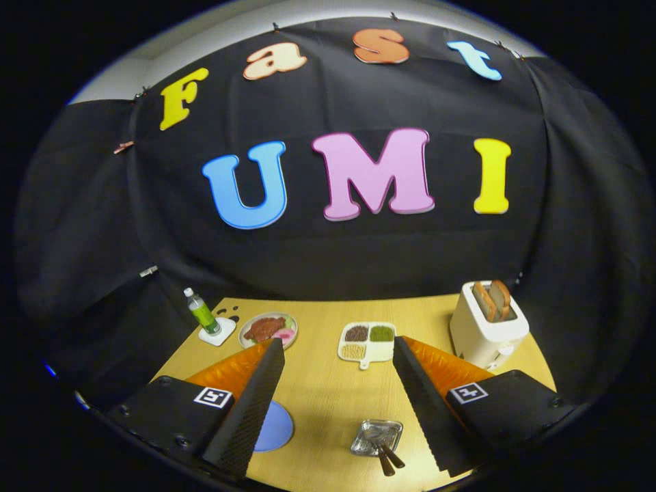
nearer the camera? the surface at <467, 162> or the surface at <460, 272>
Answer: The surface at <467, 162>
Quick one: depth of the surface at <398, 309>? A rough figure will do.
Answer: 68 centimetres
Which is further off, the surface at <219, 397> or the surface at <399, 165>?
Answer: The surface at <399, 165>
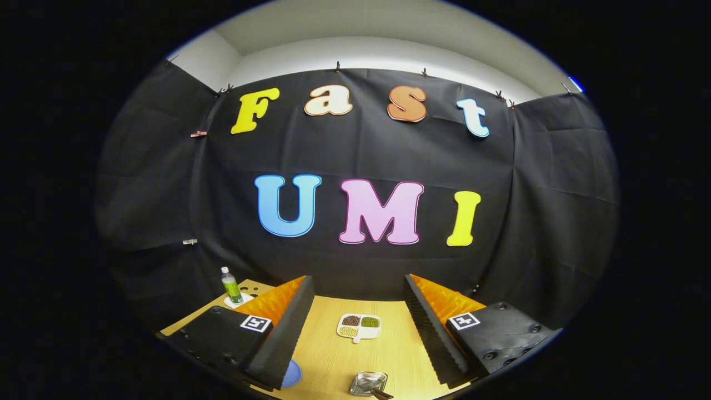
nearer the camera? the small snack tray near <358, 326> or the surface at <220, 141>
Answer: The small snack tray near <358, 326>
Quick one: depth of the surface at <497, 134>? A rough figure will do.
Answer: 71 centimetres
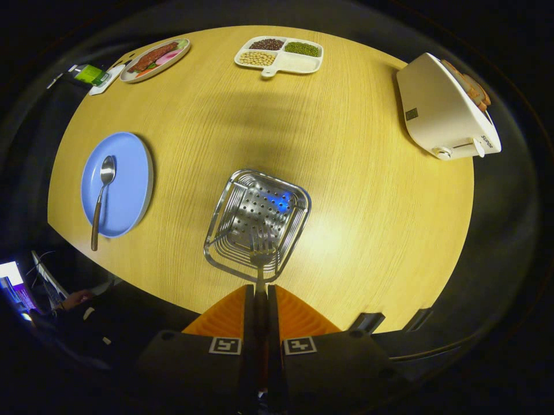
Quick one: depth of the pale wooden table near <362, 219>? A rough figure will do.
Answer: 25 centimetres
